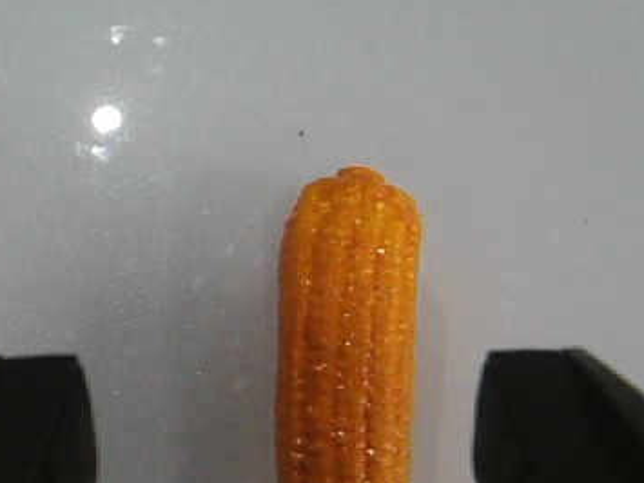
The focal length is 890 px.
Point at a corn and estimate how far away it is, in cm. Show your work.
Position in the image: (351, 244)
Edges: (276, 395), (412, 401)
Apparent span = sqrt((412 - 276)**2 + (401 - 395)**2) = 136 px
Actual span ~ 4.1 cm
Distance from the camera = focal length * actual span / apparent span = 890 * 4.1 / 136 = 26.8 cm
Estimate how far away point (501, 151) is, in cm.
34.2
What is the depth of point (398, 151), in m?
0.34
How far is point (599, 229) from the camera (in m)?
0.33
